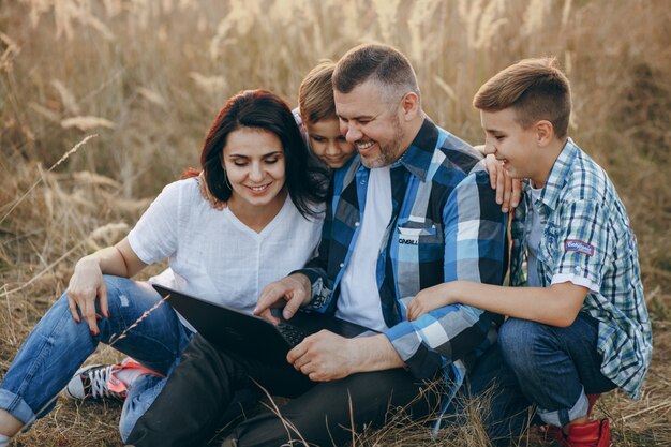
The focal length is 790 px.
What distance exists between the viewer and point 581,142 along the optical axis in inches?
184

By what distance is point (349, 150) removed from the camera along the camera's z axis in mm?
2914

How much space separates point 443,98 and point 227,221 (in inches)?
81.4

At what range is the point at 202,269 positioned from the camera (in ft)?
9.77

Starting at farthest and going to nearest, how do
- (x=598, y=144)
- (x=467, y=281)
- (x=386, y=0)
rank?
(x=598, y=144), (x=386, y=0), (x=467, y=281)

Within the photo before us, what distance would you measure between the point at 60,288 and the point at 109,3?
7.68 feet

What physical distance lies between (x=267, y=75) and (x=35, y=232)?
1701 millimetres

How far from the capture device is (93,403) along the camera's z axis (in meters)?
3.25

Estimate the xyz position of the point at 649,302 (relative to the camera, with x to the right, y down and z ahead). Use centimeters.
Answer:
(156, 40, 395)

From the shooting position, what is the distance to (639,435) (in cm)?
289

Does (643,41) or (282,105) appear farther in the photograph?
(643,41)

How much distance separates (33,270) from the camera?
412cm

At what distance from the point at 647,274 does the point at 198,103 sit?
3181 mm

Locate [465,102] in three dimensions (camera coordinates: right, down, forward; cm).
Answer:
(75, -70, 459)

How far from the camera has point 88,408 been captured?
10.6ft

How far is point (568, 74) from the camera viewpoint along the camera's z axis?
4.97m

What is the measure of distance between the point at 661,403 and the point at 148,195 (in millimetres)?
3417

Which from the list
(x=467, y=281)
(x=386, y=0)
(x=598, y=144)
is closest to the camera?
(x=467, y=281)

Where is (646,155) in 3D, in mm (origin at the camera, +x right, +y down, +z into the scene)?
(2067, -448, 5266)

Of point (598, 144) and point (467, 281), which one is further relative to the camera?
point (598, 144)

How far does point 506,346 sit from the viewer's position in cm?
258

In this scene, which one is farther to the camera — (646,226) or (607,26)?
(607,26)

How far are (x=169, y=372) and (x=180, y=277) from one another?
40 cm
